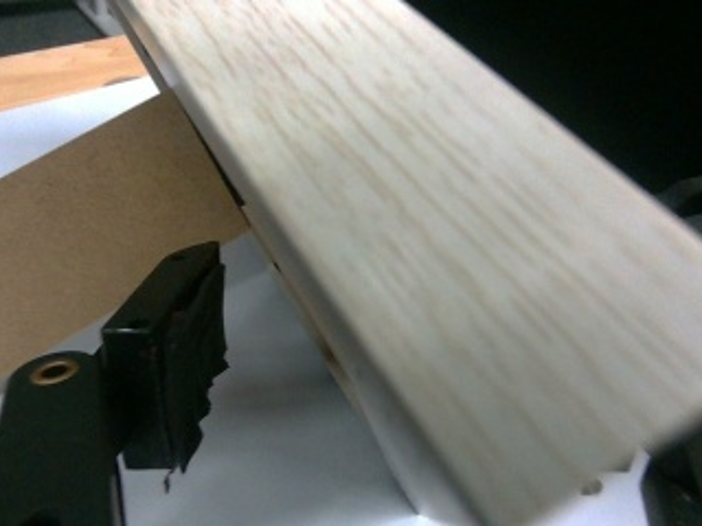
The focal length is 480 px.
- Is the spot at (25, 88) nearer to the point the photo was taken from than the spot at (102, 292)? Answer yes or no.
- No
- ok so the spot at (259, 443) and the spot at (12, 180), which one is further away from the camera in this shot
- The spot at (259, 443)
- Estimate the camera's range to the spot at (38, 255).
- About 13.1 centimeters
